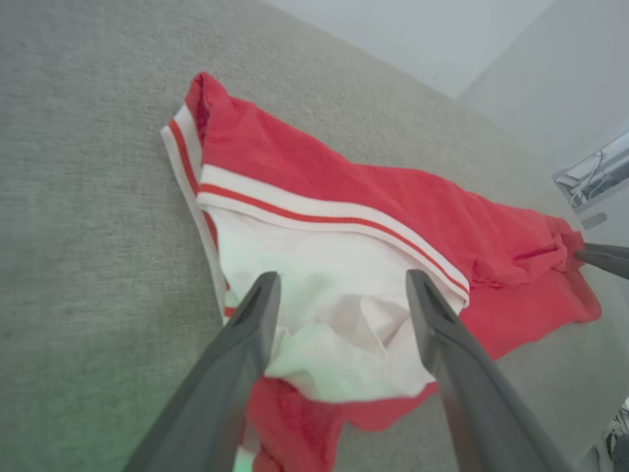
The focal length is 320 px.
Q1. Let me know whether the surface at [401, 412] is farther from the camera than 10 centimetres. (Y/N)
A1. Y

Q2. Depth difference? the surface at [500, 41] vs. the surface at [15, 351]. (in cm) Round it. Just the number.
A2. 52

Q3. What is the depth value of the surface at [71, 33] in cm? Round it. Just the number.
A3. 16

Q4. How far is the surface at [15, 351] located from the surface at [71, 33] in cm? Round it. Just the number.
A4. 15

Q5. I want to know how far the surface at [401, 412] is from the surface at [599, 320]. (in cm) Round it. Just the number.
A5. 37

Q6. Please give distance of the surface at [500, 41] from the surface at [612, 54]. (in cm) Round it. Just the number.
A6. 37

